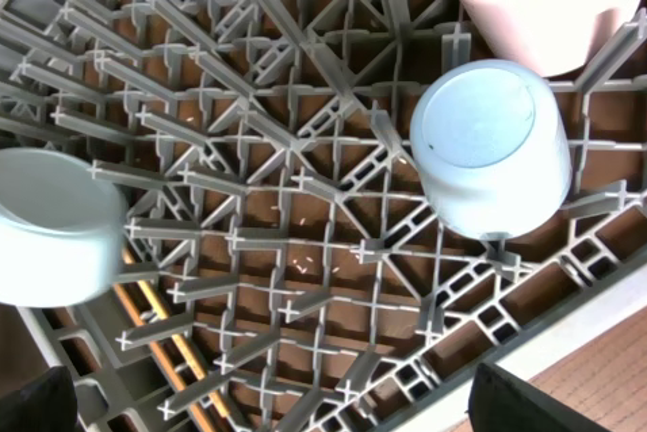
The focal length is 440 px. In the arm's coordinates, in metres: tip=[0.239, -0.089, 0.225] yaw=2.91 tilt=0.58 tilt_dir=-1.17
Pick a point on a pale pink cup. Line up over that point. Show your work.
Pale pink cup: at (548, 34)
Where the gripper would land: (393, 302)
Error right in the image ≈ 0.084 m
Error up in the image ≈ 0.142 m
Image right, in the arm's axes = (cos(yaw), sin(yaw)) = (cos(2.91), sin(2.91)) = (-0.973, 0.230)
Image up, in the arm's axes = (-sin(yaw), cos(yaw)) = (-0.230, -0.973)
Move = error right × image right + error up × image up = 0.084 × (-0.973, 0.230) + 0.142 × (-0.230, -0.973) = (-0.114, -0.119) m
Goal = tip + move = (0.239, -0.089) + (-0.114, -0.119) = (0.125, -0.208) m
Length of the move = √((-0.114)² + (-0.119)²) = 0.165 m
Already lined up (within 0.02 m)? 0.165 ≥ 0.02, so no
